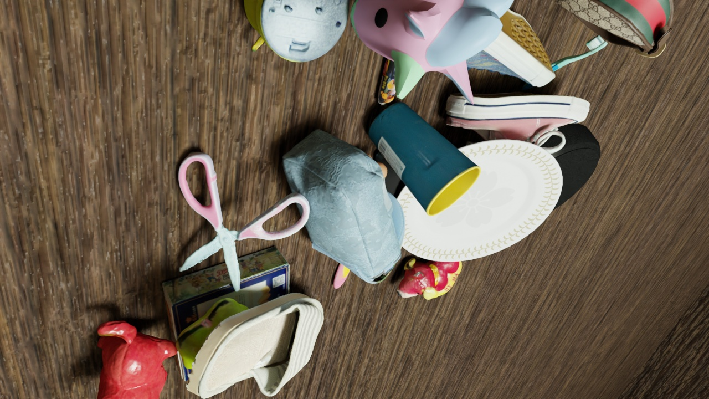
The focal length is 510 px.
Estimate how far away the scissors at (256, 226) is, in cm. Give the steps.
Opposite edges: (179, 166), (307, 221)
True span parallel to the image plane ≈ 14.5 cm
Span in pixels = √((307 − 179)² + (221 − 166)²) = 139 px
Distance = focal length × true span ÷ span in pixels = 510 × 14.5 ÷ 139 = 53.2 cm
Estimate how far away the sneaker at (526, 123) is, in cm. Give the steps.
Opposite edges: (446, 109), (587, 116)
True span parallel to the image plane ≈ 19.1 cm
Span in pixels = √((587 − 446)² + (116 − 109)²) = 141 px
Distance = focal length × true span ÷ span in pixels = 510 × 19.1 ÷ 141 = 69.1 cm
